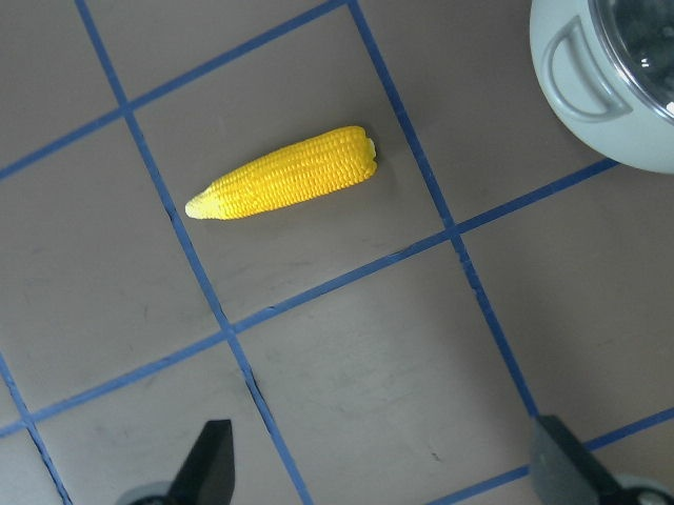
What's the remaining forward stroke to the pot handle at (x=572, y=31)? (in centimetres) Roughly is fine. Leave out the unit.

18

Straight-line distance, gripper fingertips to the corn at (x=331, y=162)? (in centimetres) Roughly is fine. Leave out the unit.

29

how far is the pot handle at (x=572, y=31) off the gripper centerline, left or right? (in centimetres) Roughly is fine. Leave out the unit. Use signs: + is right.

14

In the camera on the hand, the pot handle at (x=572, y=31) is how much up or down from the gripper center line? (in centimetres) Roughly is fine. Leave out the unit. Count down as positive.

-19

